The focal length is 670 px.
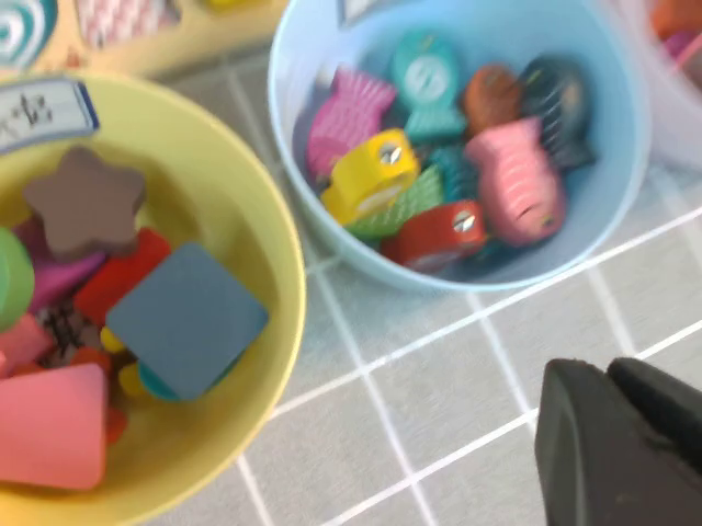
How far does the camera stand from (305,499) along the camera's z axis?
0.698ft

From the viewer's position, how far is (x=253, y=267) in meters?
0.206

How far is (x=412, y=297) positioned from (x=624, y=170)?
0.080 meters

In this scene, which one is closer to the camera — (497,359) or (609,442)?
(609,442)

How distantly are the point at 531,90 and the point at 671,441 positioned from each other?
16.6 centimetres

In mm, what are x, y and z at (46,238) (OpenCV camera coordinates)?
(-86, -9, 190)

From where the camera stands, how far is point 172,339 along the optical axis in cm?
17.8

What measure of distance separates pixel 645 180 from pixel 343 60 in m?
0.128

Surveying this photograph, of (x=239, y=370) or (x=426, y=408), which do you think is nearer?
(x=239, y=370)

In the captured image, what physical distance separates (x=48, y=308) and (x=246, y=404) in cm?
7.2

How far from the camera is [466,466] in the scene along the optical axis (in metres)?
0.224

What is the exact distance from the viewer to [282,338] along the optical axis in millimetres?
185

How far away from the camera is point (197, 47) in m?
0.237

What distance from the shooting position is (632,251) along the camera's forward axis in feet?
0.845

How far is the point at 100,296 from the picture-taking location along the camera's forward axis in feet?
0.654

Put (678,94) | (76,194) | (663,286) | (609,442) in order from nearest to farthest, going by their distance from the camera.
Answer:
1. (609,442)
2. (76,194)
3. (678,94)
4. (663,286)

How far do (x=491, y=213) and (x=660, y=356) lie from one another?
0.283 ft

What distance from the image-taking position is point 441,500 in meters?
0.220

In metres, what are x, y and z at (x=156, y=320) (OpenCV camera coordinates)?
(-0.052, 0.014, 0.178)

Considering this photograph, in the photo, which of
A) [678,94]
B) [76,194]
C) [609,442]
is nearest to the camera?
[609,442]

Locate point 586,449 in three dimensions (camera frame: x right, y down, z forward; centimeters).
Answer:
(2.9, 2.3, 8.4)

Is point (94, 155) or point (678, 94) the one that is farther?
point (678, 94)
